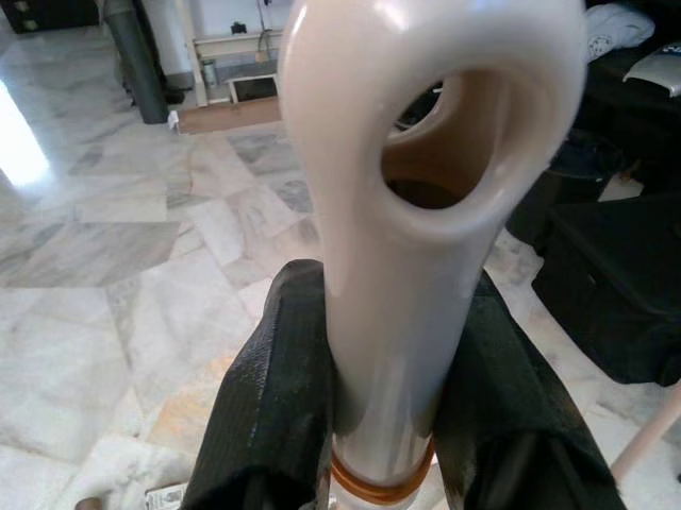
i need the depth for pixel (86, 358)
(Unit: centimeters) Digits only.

104.8

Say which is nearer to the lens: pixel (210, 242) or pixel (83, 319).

pixel (83, 319)

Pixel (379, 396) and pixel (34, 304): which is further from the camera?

pixel (34, 304)

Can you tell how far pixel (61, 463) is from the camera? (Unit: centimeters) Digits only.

87.1

